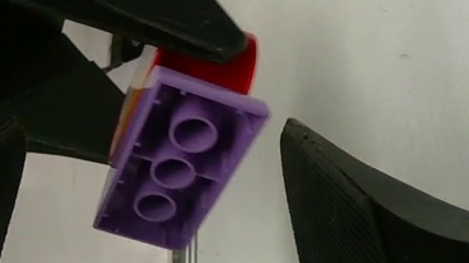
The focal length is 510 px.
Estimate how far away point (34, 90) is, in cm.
19.9
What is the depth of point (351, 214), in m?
0.090
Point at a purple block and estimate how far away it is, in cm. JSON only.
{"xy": [192, 130], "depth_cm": 14.3}
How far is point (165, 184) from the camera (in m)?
0.147
